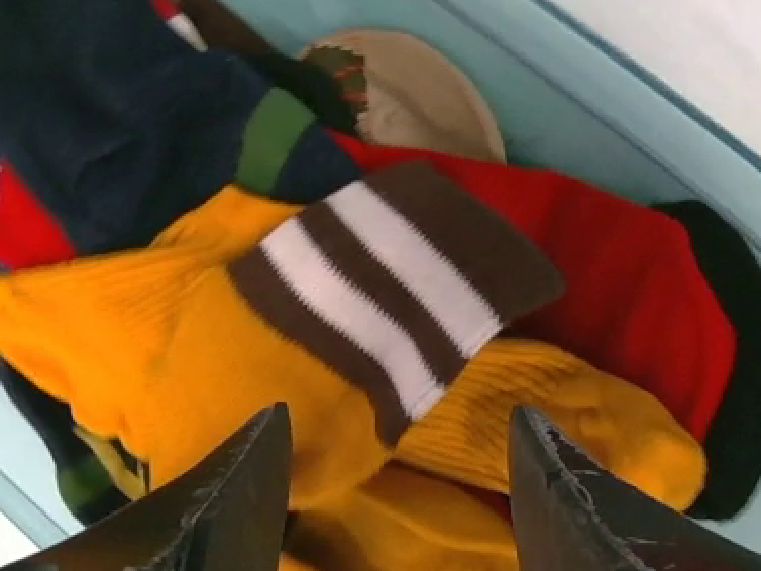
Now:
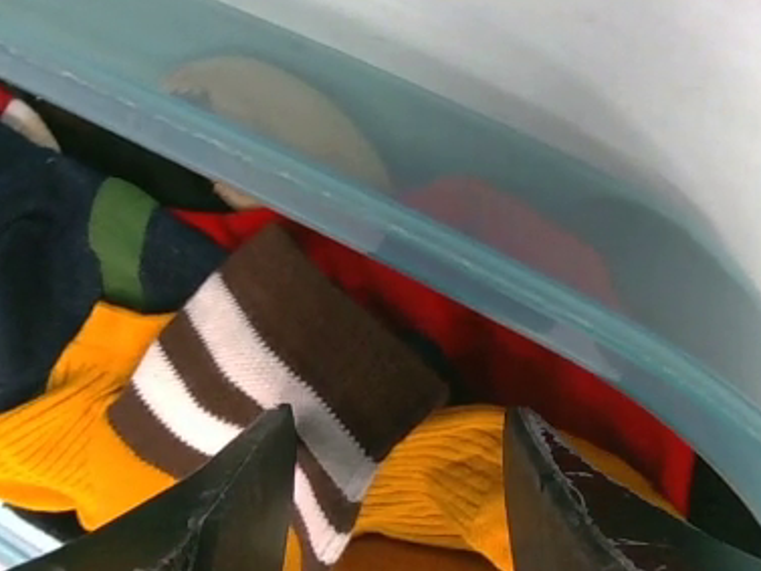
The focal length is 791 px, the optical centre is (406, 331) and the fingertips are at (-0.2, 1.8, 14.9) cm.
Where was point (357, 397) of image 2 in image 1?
[493, 275]
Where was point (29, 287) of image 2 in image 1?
[169, 155]
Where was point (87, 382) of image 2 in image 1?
[198, 247]
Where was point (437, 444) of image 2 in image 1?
[493, 373]
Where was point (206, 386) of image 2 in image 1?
[343, 255]
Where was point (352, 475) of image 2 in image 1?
[473, 331]
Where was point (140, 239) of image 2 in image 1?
[293, 140]
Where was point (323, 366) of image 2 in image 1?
[468, 249]
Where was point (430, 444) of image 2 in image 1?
[488, 371]
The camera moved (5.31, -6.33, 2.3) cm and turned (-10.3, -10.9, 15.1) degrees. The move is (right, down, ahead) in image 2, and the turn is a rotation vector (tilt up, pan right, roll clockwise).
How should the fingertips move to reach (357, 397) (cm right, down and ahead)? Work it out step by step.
Same point in image 1: (493, 275)
Lens distortion: small
With the camera's turn undone = (493, 275) rotated by (10.3, 10.9, -15.1) degrees = (616, 81)
Disparity in y = 81 - 397 = -316 px
Pixels from centre = 81 - 331 = -250 px
Depth = (focal length × move down - pixels from centre × move ahead) / disparity = (791 × (-6.33) - (-250) × 2.3) / (-316) = (-5007.03 - (-575)) / (-316) = -4432.03 / (-316) = 14.0 cm
Right of the camera = (x - centre x) × depth / focal length = (357 - 406) × 14.0 / 791 = -0.9 cm
Down from the camera = (y - centre y) × depth / focal length = (397 - 331) × 14.0 / 791 = 1.2 cm
Offset = (right, down, depth) - fingertips = (-0.9, 1.2, 14.0) - (-0.2, 1.8, 14.9) = (-0.7, -0.6, -0.9) cm
Between the fingers? maybe
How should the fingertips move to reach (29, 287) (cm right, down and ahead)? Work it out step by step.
Same point in image 1: (169, 155)
Lens distortion: small
With the camera's turn undone = (169, 155) rotated by (10.3, 10.9, -15.1) degrees = (261, 61)
Disparity in x = 261 - 29 = 232 px
Pixels from centre = 261 - 406 = -145 px
Depth = (focal length × move right - pixels from centre × move ahead) / disparity = (791 × 5.31 - (-145) × 2.3) / 232 = (4200.21 - (-333.5)) / 232 = 4533.71 / 232 = 19.5 cm
Right of the camera = (x - centre x) × depth / focal length = (29 - 406) × 19.5 / 791 = -9.3 cm
Down from the camera = (y - centre y) × depth / focal length = (287 - 331) × 19.5 / 791 = -1.1 cm
Offset = (right, down, depth) - fingertips = (-9.3, -1.1, 19.5) - (-0.2, 1.8, 14.9) = (-9.1, -2.9, 4.6) cm
Between the fingers? no
